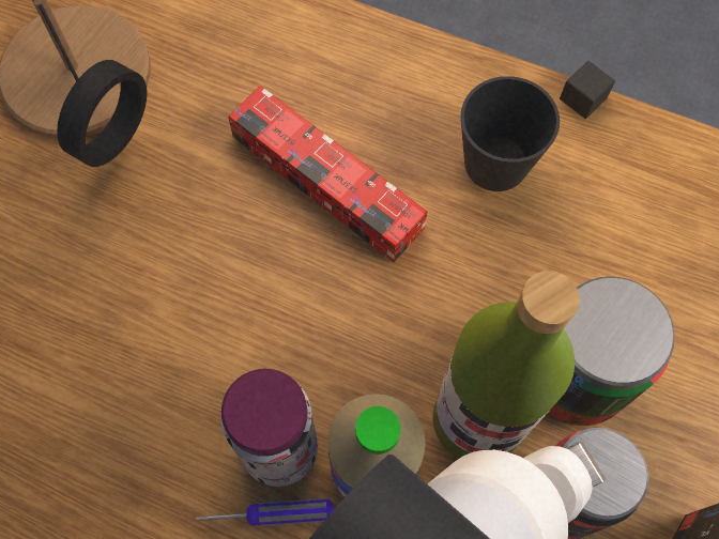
**How far is the cube at <586, 89> from me, looking through this camera?**
Roughly 85.4 centimetres

**From the camera, how far is the screwdriver at <281, 512>?**
Roughly 72.7 centimetres

**Quick one: the surface at <413, 460> or the surface at <520, 496>, which is farther out from the camera?**
The surface at <413, 460>

**Depth to the bottle at <372, 439>, please.**
Roughly 61.1 centimetres

**Taking depth into account, what's the distance between the screwdriver at <281, 512> and the bottle at <372, 439>?**
Roughly 15.8 centimetres

**how far away is the cube at <586, 89> from the jar at <270, 427>**
Roughly 44.5 centimetres

**Find the distance between the surface at <548, 157> and the surface at <284, 276>.**
Roughly 26.9 centimetres

